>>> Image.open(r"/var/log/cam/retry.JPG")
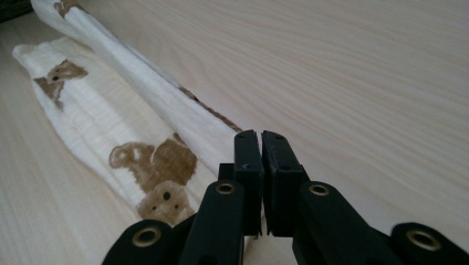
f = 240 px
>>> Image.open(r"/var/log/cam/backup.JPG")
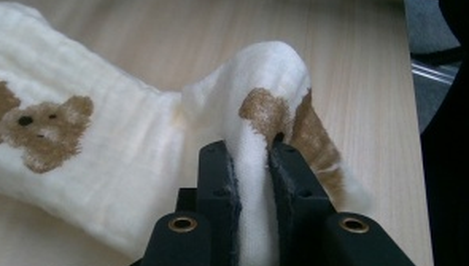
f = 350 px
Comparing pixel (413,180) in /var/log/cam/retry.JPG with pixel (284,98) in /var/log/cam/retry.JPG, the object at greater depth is pixel (284,98) in /var/log/cam/retry.JPG.
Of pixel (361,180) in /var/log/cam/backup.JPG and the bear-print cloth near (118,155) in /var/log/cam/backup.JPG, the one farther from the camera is pixel (361,180) in /var/log/cam/backup.JPG.
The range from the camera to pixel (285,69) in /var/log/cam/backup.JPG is 12.6 centimeters.
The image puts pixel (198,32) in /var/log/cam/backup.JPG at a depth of 22.8 centimeters.
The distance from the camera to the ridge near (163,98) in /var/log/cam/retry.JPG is 17.9 centimeters.
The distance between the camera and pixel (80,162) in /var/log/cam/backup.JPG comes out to 9.5 centimeters.
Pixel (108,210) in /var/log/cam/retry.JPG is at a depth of 15.2 centimeters.
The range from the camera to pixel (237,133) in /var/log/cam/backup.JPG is 10.7 centimeters.
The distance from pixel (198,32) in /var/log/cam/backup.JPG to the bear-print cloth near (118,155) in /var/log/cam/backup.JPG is 14.3 centimeters.
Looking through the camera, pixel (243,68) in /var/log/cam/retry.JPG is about 22.5 centimeters away.
